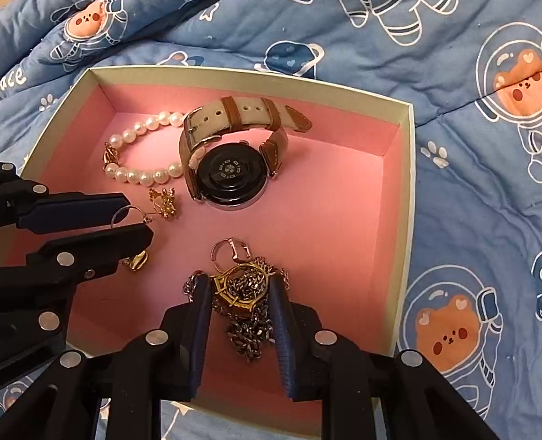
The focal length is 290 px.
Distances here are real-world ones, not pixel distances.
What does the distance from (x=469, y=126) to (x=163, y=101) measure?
203mm

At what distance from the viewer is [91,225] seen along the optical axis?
4.99 inches

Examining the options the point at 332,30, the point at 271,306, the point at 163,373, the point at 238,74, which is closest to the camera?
the point at 163,373

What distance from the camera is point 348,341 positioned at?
80 millimetres

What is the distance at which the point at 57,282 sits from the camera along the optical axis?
0.076m

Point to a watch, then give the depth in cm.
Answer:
(230,168), 15.6 cm

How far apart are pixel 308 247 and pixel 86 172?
0.156 m

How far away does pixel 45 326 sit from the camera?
0.203 ft

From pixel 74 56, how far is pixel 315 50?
20.9cm

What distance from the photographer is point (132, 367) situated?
63 millimetres

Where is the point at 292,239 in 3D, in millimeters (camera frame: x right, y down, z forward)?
(11, 10, 152)

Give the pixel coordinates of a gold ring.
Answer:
(237, 288)

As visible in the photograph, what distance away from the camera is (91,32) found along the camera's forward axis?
17.2 cm

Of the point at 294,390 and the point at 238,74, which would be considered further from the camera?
the point at 238,74

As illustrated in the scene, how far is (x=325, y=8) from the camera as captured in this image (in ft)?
0.467

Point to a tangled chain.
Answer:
(249, 337)

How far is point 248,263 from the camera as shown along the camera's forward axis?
14.2 centimetres

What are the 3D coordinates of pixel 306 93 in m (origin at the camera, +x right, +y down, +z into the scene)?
(0.019, -0.064, 0.137)

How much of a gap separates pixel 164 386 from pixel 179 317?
0.029 metres

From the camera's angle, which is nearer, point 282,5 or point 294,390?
point 294,390
